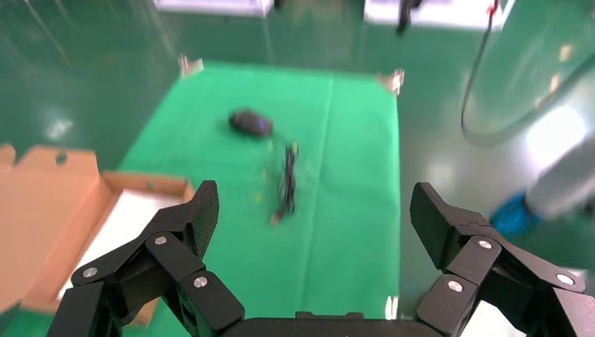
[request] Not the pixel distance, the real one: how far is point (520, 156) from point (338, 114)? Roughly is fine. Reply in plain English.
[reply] From point (520, 156) to point (338, 114) it is 41 cm.
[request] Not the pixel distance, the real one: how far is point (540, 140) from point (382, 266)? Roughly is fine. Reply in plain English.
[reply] From point (540, 140) to point (382, 266) it is 51 cm.
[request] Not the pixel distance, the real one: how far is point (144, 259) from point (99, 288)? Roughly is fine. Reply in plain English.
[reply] From point (144, 259) to point (99, 288) it is 2 cm.
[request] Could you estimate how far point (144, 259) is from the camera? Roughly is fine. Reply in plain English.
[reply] From the lens, point (144, 259) is about 10 cm away.
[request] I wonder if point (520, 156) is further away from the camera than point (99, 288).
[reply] Yep.
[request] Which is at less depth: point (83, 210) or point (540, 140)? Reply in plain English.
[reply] Comparing point (83, 210) and point (540, 140), the smaller distance from the camera belongs to point (83, 210).
